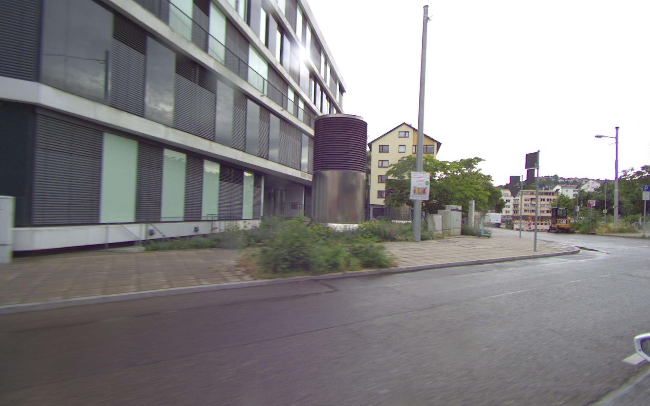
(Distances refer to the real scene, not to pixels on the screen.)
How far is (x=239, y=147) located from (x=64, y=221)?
31.0ft

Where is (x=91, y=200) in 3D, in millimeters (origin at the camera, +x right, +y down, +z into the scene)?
(-7313, -146, 10336)

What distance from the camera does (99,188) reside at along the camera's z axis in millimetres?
10640

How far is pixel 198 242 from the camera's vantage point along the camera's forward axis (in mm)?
10590

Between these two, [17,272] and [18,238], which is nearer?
[17,272]

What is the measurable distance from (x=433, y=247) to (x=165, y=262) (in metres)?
8.60

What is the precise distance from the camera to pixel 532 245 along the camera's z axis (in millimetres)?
12774

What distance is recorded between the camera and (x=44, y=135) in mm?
8946

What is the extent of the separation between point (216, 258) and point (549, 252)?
11425mm

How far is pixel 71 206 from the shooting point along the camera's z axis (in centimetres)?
977

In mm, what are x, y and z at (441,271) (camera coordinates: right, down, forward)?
(2788, 1540, 8139)

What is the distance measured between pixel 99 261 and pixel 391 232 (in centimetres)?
1063

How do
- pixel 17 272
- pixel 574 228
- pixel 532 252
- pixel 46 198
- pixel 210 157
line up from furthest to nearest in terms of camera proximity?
1. pixel 574 228
2. pixel 210 157
3. pixel 532 252
4. pixel 46 198
5. pixel 17 272

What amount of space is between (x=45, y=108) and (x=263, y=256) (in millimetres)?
7044

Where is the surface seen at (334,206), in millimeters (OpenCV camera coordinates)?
(322, 34, 14838)

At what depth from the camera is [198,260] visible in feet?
27.5

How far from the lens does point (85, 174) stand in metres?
10.2

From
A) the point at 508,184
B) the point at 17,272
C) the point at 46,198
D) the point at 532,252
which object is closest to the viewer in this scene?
the point at 17,272

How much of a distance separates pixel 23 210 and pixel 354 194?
11159 millimetres

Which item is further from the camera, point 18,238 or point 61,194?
point 61,194

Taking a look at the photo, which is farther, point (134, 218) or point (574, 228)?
point (574, 228)

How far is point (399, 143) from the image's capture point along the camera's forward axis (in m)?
62.2

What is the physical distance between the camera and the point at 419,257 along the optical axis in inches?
380
